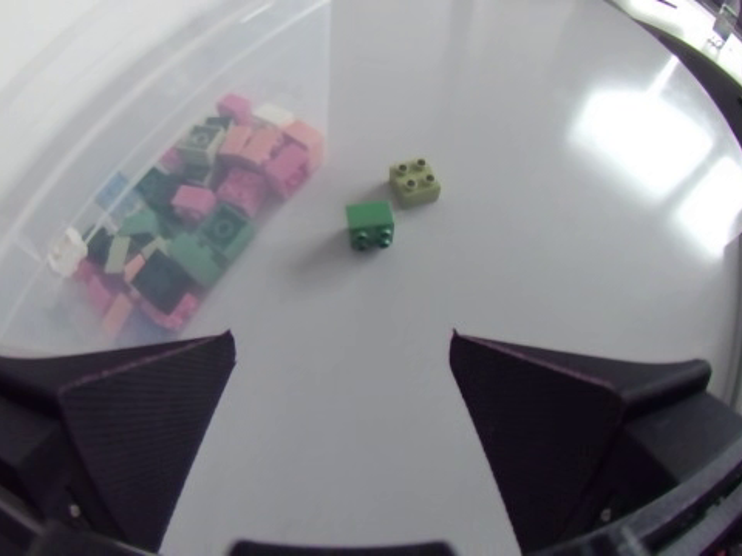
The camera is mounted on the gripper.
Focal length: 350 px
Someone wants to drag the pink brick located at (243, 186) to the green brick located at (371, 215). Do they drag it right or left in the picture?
right

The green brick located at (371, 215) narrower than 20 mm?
no

